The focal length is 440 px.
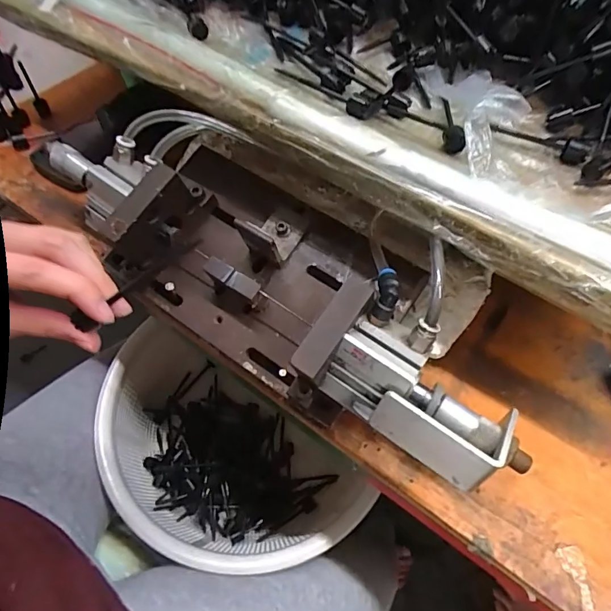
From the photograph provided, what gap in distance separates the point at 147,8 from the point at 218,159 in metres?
0.137

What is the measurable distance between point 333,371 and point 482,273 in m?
0.159

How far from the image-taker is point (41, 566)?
34.0cm

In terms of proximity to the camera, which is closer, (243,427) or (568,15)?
(568,15)

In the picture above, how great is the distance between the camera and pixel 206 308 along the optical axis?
0.373 metres

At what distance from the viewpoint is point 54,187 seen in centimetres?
46.6

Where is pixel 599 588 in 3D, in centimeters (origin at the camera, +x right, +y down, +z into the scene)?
(20.1, 19.3, 30.2)

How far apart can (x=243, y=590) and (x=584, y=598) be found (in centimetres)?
29.5

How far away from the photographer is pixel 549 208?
27.3 centimetres

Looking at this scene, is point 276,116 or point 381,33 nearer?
point 276,116

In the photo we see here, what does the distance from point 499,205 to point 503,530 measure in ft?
0.749

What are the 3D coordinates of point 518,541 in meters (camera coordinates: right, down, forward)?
(0.151, 0.167, 0.314)

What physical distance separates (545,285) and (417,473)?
0.539ft

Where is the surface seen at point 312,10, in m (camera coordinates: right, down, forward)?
(0.006, -0.253, 0.381)

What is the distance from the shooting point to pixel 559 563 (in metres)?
0.307

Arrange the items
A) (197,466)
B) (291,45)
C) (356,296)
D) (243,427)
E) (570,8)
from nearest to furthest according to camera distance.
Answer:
(356,296)
(570,8)
(291,45)
(197,466)
(243,427)

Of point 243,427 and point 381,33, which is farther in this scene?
point 243,427

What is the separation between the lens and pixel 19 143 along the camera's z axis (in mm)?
497

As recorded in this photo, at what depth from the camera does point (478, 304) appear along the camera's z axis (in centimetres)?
36.2

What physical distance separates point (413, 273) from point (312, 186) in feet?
0.415

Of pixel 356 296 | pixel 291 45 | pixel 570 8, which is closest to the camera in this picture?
pixel 356 296

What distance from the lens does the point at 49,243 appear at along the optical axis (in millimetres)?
235

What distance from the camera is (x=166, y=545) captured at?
45.8 cm
